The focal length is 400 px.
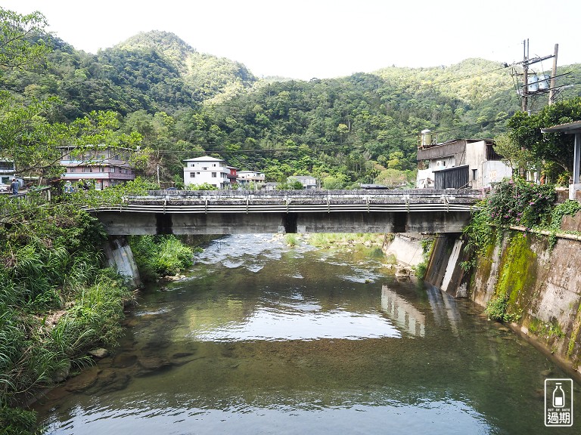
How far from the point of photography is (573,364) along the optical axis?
1294 cm

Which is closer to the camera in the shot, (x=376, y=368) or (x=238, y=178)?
(x=376, y=368)

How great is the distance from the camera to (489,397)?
12281 millimetres

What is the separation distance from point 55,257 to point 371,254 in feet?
90.5

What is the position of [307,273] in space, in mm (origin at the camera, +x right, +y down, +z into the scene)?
(1250, 4139, 29531)

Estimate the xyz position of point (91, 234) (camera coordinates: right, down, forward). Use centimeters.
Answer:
(-1067, 91, 2153)

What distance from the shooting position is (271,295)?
24000mm

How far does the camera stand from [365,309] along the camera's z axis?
21.5 meters

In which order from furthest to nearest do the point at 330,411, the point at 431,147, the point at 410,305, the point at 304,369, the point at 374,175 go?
the point at 374,175 > the point at 431,147 > the point at 410,305 > the point at 304,369 > the point at 330,411

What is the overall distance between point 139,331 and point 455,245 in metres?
18.4

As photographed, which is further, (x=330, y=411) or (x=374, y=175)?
(x=374, y=175)

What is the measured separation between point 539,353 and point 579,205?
6.09 metres

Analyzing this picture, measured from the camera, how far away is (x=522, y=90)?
82.8 feet

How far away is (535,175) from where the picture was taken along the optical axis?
99.2ft

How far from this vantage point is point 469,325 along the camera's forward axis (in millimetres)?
18406

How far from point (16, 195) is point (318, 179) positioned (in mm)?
60684

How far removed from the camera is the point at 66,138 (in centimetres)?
1469

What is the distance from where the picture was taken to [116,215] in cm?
2314

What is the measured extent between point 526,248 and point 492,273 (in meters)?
2.67

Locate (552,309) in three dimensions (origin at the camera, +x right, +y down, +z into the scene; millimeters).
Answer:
(9667, 3390, 14828)

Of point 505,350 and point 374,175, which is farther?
point 374,175

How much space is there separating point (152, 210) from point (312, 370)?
1298 centimetres

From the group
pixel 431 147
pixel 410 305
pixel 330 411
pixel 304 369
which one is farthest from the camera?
pixel 431 147
